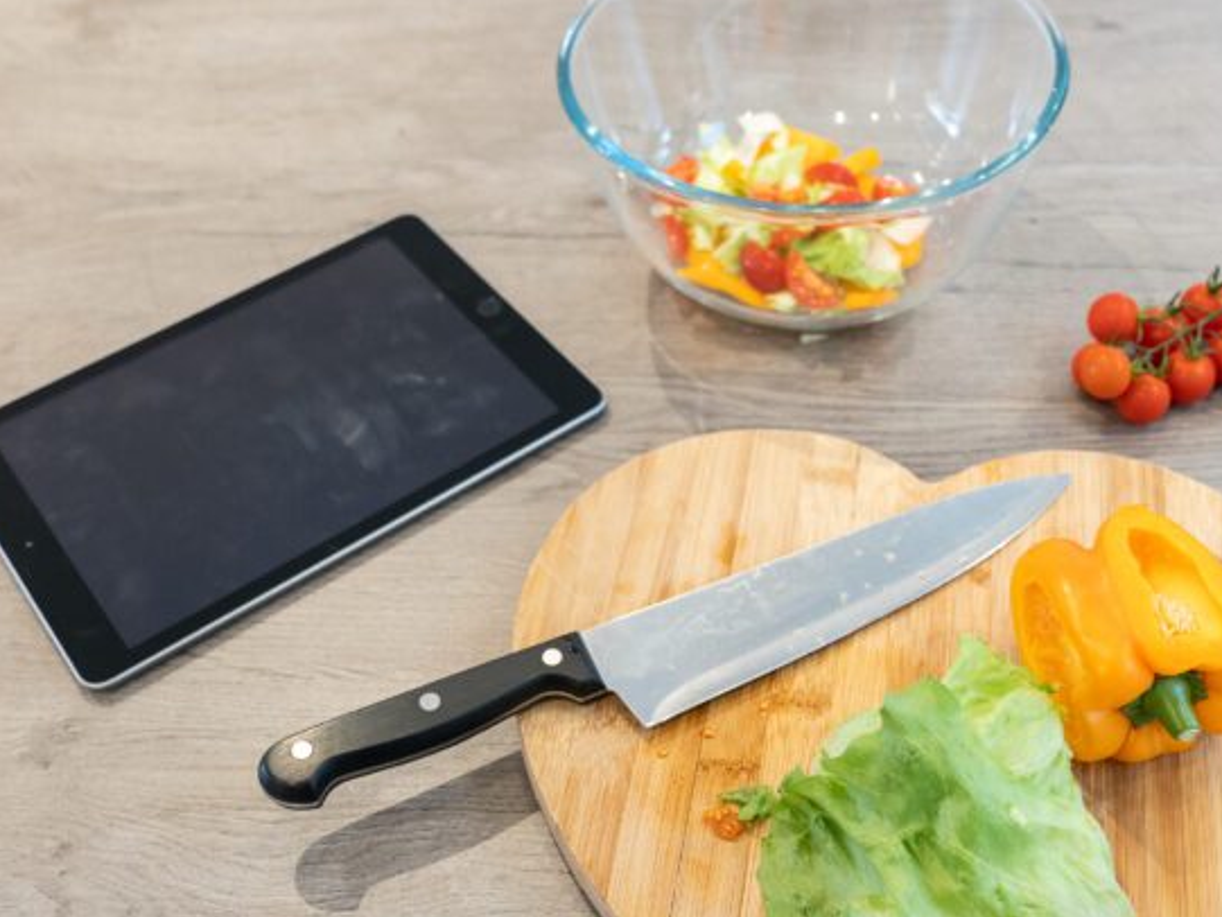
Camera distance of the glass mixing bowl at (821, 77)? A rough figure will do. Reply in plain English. The range from the camera to the glass mixing bowl at (821, 77) is 34 inches.
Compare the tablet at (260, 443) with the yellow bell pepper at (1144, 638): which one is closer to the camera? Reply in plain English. Looking at the tablet at (260, 443) and the yellow bell pepper at (1144, 638), the camera sits closer to the yellow bell pepper.
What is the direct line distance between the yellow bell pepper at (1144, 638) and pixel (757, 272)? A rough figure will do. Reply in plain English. Measured point to point, the yellow bell pepper at (1144, 638) and pixel (757, 272) are 9 inches apart.
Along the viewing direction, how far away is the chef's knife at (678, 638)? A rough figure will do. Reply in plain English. The depth of the chef's knife at (678, 638) is 26 inches.
